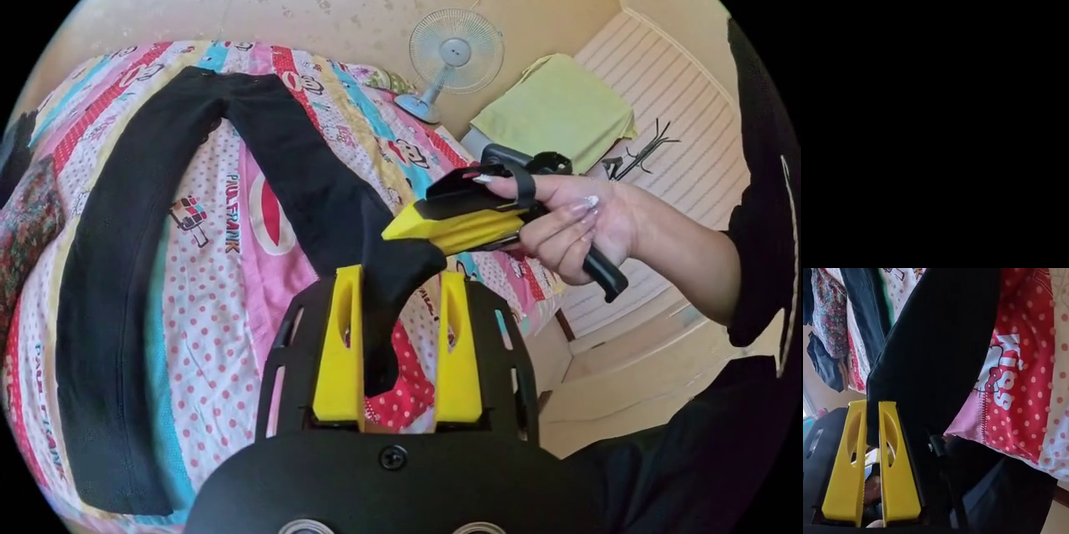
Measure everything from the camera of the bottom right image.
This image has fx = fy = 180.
Work out how far the surface at (917, 516) is from the camera's viewpoint. Report lengths in cm. Answer: 6.0
What's the distance from my viewpoint to the surface at (854, 501) (cm)? Answer: 5.6
Work out how much farther the surface at (832, 286) lies from the camera than the surface at (881, 283) does. Report lengths in cm. Answer: 12.1
